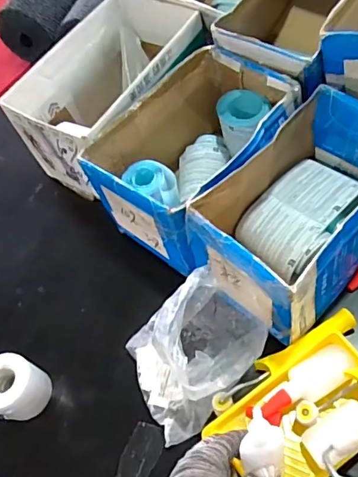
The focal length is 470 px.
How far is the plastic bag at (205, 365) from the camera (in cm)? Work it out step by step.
Edge pixels: (252, 312), (153, 419)
Real span ≈ 17.1 cm
Apparent span = √((252 − 153)² + (419 − 312)²) = 146 px
Depth = focal length × real span ÷ apparent span = 470 × 17.1 ÷ 146 = 55.0 cm
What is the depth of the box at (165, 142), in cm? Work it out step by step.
Edge pixels: (239, 56), (123, 234)
Real span ≈ 29.4 cm
Apparent span = √((239 − 123)² + (234 − 56)²) = 212 px
Depth = focal length × real span ÷ apparent span = 470 × 29.4 ÷ 212 = 65.2 cm
